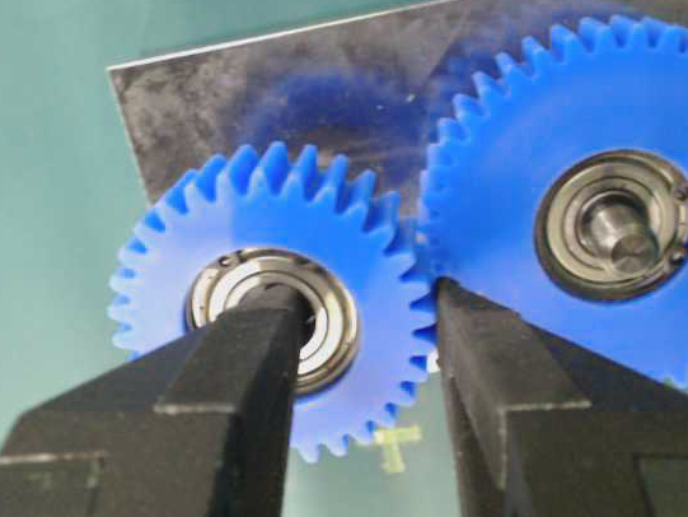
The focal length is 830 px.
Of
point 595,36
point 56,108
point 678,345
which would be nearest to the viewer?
point 595,36

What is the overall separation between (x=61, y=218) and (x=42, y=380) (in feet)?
0.191

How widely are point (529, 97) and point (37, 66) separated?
13.9cm

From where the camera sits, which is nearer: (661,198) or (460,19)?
(661,198)

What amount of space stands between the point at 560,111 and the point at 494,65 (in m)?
0.042

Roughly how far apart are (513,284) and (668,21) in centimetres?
7.8

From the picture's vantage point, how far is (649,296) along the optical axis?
0.183 m

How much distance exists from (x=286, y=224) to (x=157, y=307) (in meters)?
0.034

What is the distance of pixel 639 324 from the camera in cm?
18.5

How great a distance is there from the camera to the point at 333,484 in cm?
28.2

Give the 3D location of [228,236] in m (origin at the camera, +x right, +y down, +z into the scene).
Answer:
(-0.024, -0.005, 0.172)

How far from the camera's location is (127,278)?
0.583 feet

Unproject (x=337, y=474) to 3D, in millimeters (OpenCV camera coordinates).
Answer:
(-2, 73, 280)

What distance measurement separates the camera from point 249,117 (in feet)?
0.706

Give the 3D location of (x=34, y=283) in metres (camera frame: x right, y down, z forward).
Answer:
(-0.095, 0.008, 0.257)

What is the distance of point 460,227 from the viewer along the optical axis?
180 mm

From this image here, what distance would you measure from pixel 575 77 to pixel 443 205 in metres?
0.038

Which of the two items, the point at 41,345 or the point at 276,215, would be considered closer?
the point at 276,215

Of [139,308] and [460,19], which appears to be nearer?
[139,308]

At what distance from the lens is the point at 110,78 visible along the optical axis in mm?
213

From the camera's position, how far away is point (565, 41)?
6.51 inches

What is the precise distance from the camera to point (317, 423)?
182 mm

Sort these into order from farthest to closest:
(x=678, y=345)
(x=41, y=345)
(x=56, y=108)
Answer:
1. (x=41, y=345)
2. (x=56, y=108)
3. (x=678, y=345)
